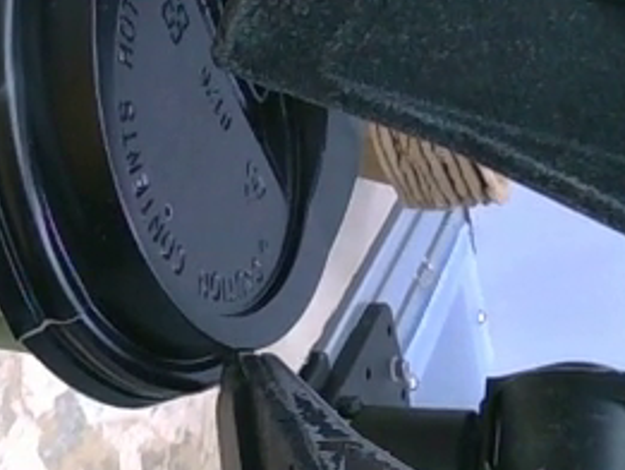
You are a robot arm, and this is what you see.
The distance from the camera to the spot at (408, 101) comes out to 114 millimetres.
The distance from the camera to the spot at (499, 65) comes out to 112 millimetres.
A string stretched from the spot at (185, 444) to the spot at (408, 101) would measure 278 millimetres.
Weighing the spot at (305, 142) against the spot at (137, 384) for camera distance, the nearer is the spot at (137, 384).
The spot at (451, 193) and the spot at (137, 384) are 352 millimetres apart.
